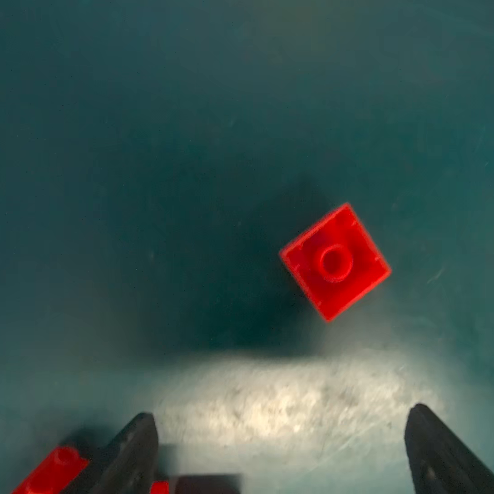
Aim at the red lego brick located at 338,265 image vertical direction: up
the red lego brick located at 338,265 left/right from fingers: right 1.1 inches
